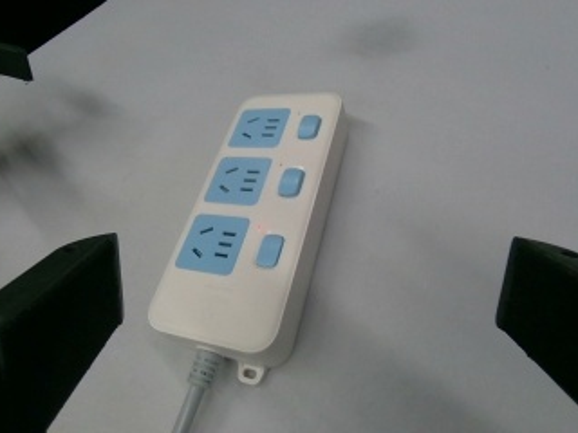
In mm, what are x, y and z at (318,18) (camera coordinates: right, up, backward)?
(27, 178, -354)

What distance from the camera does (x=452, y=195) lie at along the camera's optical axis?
8.59 inches

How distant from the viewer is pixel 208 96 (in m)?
0.33

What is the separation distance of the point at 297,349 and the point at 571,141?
0.18 meters

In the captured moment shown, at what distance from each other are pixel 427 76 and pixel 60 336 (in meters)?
0.28

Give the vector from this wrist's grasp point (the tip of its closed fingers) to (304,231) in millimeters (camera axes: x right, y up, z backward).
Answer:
(5, -1, -83)

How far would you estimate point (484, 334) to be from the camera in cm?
17.6

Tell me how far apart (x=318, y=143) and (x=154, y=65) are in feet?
0.82

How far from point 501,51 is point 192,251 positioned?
0.792ft

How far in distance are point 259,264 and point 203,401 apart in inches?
2.88

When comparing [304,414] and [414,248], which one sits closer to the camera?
[304,414]

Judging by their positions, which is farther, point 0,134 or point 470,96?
point 0,134

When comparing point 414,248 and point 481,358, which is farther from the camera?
point 414,248

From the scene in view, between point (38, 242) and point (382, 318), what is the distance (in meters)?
0.25

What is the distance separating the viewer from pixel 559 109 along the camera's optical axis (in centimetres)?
23.1

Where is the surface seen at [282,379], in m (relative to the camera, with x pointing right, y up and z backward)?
(-0.003, -0.078, -0.187)

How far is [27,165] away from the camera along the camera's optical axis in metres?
0.35

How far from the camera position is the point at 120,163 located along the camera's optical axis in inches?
12.39

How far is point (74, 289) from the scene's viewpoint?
69mm

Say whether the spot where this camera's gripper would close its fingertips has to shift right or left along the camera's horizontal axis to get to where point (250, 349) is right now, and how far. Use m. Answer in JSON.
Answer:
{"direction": "left", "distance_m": 0.020}

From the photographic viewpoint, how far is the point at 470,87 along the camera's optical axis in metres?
0.26

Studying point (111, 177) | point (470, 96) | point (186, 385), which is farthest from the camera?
point (111, 177)

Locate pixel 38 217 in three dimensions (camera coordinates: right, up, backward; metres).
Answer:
(-0.201, -0.001, -0.304)

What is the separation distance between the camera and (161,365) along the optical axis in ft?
0.68

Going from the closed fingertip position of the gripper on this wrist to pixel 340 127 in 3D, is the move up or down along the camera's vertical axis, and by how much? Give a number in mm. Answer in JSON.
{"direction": "up", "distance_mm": 61}

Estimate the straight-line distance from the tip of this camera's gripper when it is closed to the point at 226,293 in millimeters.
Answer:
87

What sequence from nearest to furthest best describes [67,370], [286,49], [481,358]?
[67,370]
[481,358]
[286,49]
